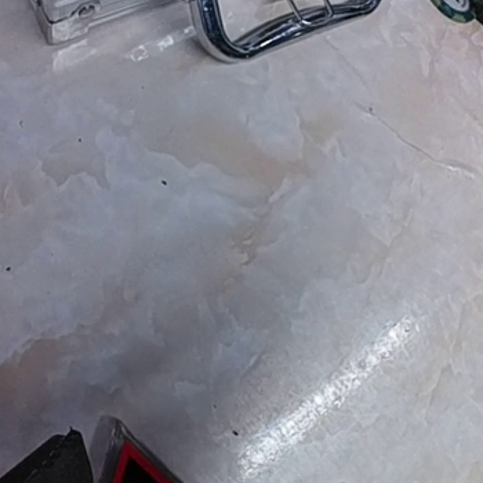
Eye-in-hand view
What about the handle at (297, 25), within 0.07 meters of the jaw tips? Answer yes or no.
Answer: No
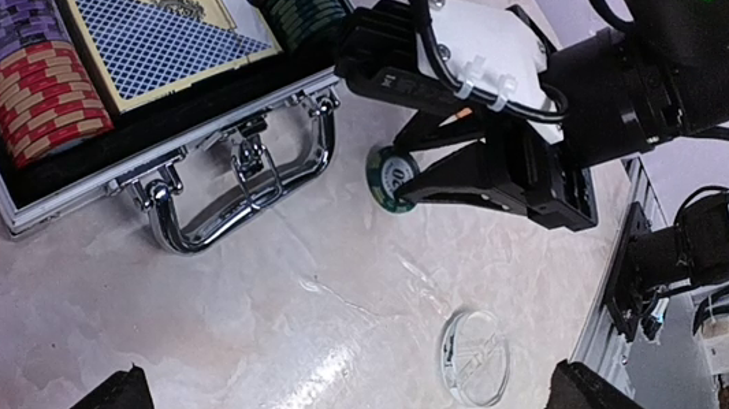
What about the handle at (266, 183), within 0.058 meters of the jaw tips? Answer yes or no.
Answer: No
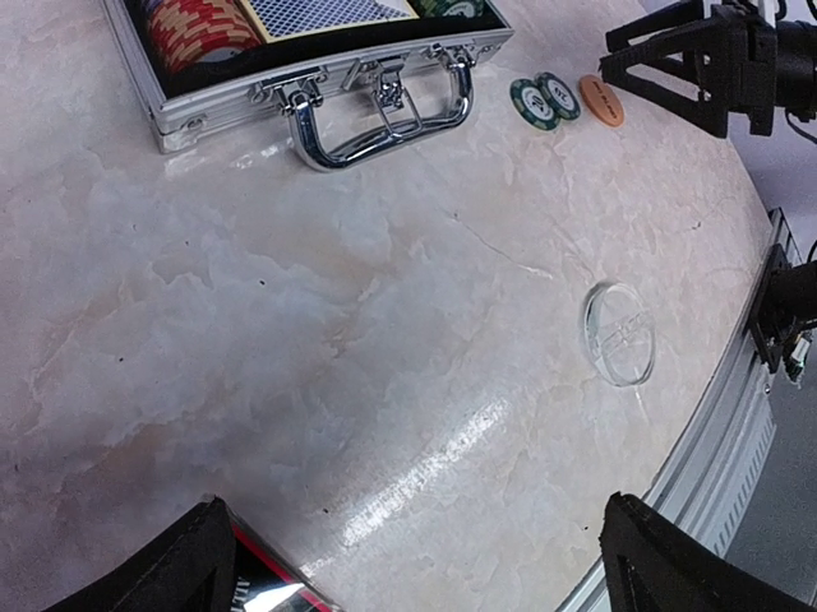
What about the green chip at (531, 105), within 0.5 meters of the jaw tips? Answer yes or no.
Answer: Yes
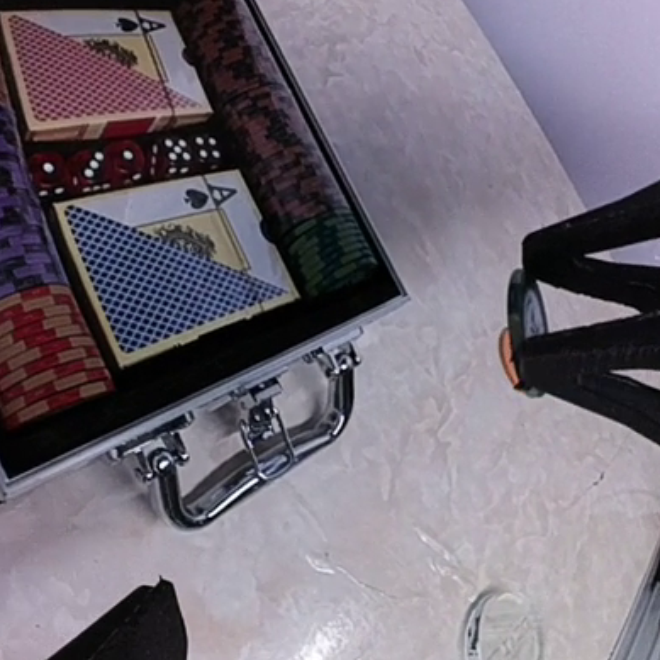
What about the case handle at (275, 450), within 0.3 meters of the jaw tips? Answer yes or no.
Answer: Yes
